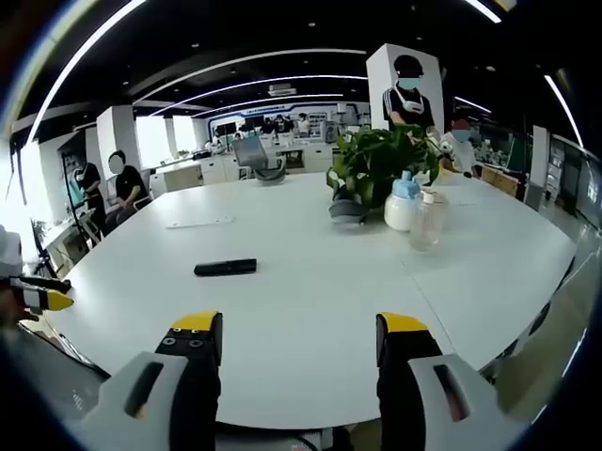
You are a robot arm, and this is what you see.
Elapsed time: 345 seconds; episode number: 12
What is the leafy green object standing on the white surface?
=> It is a plant with broad green leaves.
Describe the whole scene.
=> A wide-angle view shows a large white table in an office-like room with a dark ceiling and long strip lights. A leafy plant, a couple of bottles and a dark narrow object are on the table, and black and yellow gripper parts show at the near edge. Several people and more desks are in the background.
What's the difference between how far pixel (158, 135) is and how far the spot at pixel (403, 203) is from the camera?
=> 378.9 cm
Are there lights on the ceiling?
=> Yes, there are.
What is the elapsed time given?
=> The elapsed time is 345 seconds.
